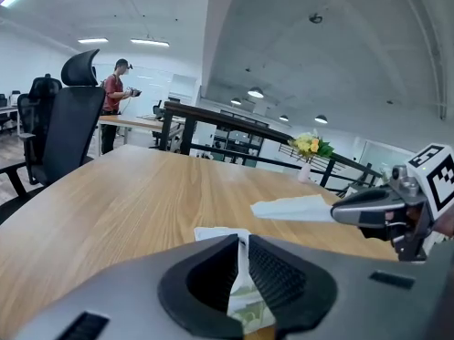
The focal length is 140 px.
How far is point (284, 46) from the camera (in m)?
2.757
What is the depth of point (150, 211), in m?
0.254
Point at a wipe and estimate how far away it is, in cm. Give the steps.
Pixel: (292, 207)
Edge pixels: (292, 198), (292, 221)
Span in the image = 221 - 198 = 23 px
Real span ≈ 3.5 cm
Distance = focal length * real span / span in the image = 140 * 3.5 / 23 = 21.3 cm
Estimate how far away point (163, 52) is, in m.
3.442
